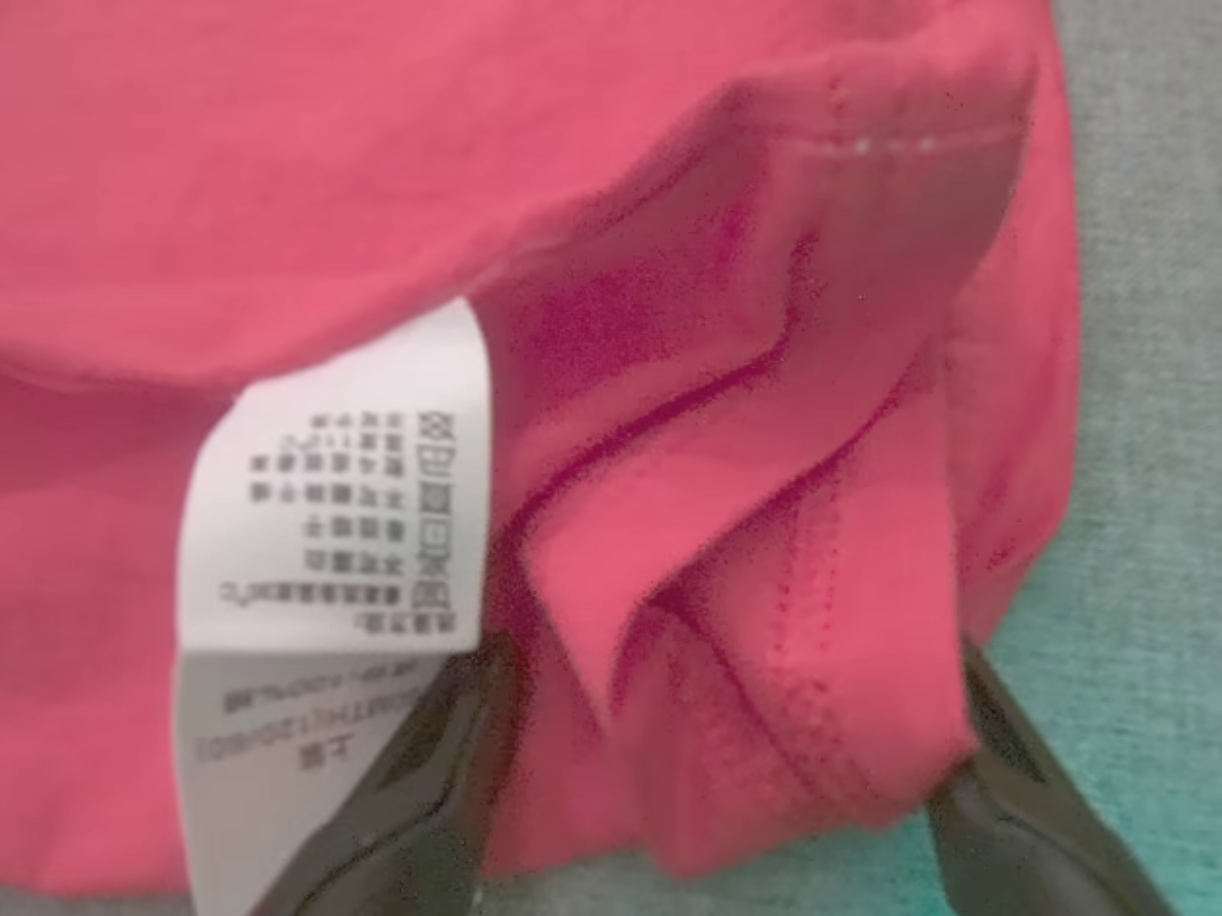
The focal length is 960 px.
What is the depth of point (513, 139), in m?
0.13
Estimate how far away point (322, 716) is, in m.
0.09
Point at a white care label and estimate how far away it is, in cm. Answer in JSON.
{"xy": [336, 499], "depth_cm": 8.6}
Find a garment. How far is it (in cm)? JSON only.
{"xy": [6, 110], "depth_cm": 14.6}
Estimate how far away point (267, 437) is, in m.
0.09
